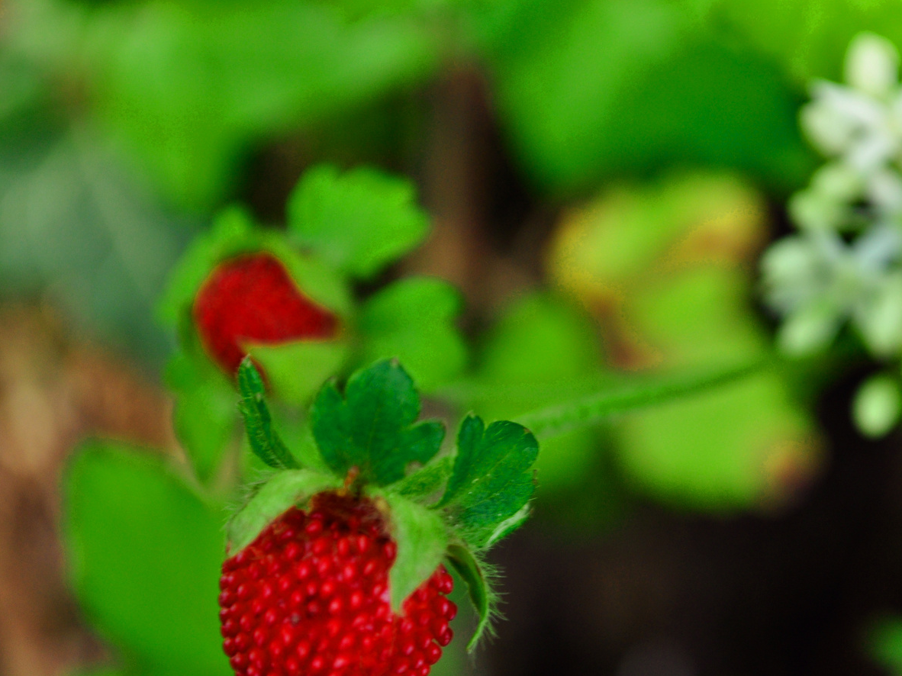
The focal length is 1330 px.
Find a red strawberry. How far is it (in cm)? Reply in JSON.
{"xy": [330, 614], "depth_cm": 6.5}
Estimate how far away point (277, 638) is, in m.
0.065
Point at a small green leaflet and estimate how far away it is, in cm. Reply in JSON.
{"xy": [357, 217], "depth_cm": 7.7}
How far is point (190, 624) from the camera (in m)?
0.102
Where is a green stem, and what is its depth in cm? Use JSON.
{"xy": [633, 399], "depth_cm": 7.1}
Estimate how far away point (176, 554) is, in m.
0.103
